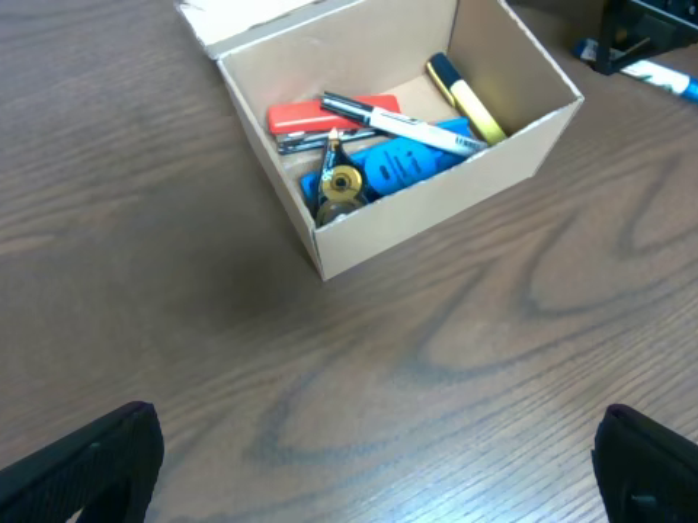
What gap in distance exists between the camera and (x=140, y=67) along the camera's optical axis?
424mm

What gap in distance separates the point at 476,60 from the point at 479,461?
0.30m

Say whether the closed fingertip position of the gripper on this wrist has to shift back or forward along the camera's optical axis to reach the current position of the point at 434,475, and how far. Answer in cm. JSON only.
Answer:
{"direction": "forward", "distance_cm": 21.2}

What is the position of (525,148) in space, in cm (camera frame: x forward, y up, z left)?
(31.6, 7.7, -12.1)

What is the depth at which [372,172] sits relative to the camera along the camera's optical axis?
0.35 meters

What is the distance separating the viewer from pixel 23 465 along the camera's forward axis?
0.07 metres

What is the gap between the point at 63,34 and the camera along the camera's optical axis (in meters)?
0.44

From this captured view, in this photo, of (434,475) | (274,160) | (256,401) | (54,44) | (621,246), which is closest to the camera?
(274,160)

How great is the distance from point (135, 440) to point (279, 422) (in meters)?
0.24

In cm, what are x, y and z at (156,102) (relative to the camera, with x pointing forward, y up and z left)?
(41.2, 13.6, 16.4)

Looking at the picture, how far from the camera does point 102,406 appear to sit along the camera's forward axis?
0.33 m

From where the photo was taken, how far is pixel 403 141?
35.7cm

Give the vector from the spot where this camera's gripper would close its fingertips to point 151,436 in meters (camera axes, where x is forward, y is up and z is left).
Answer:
(0.000, -0.001, 0.043)

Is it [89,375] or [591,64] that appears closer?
[89,375]

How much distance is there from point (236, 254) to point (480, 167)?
0.621ft

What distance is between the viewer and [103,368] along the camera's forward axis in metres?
0.34

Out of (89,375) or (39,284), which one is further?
(39,284)

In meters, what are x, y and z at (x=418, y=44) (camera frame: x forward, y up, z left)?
(0.374, 0.174, -0.056)

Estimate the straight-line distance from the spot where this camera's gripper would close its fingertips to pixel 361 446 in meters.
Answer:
0.24

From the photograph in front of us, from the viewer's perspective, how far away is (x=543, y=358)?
0.33 meters

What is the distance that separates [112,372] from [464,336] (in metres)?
0.25

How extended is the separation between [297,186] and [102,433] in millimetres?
311

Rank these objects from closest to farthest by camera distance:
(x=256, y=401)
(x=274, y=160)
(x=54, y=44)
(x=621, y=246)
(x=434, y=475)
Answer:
(x=274, y=160), (x=434, y=475), (x=256, y=401), (x=621, y=246), (x=54, y=44)

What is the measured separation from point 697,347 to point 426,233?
21.4 centimetres

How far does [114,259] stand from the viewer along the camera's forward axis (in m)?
0.36

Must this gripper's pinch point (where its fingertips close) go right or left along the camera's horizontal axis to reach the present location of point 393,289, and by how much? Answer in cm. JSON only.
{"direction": "right", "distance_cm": 2.9}

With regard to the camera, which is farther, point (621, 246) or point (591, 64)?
point (591, 64)
